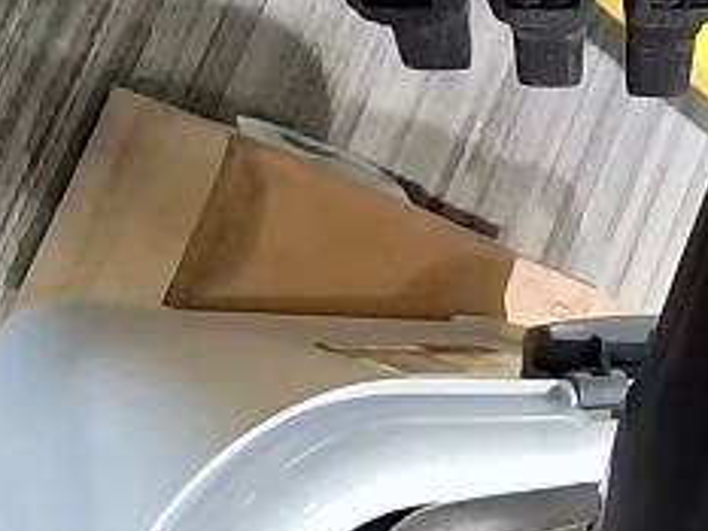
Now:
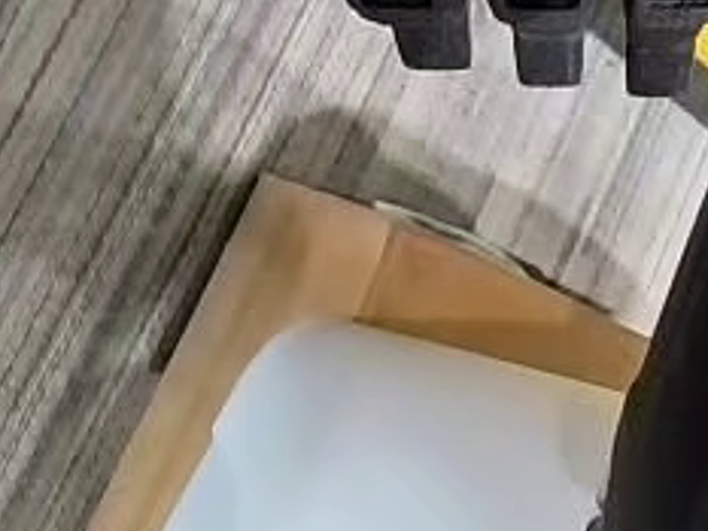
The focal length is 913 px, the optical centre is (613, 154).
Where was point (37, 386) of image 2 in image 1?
out of view
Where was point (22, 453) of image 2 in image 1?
out of view
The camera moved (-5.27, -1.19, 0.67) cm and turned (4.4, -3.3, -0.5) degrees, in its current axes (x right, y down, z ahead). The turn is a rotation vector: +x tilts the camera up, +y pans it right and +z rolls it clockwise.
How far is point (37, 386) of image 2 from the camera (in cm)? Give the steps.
In image 1: out of view, so can't triangulate
Depth ~ 52.9 cm
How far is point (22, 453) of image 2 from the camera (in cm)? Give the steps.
In image 1: out of view, so can't triangulate
Depth ~ 52.8 cm
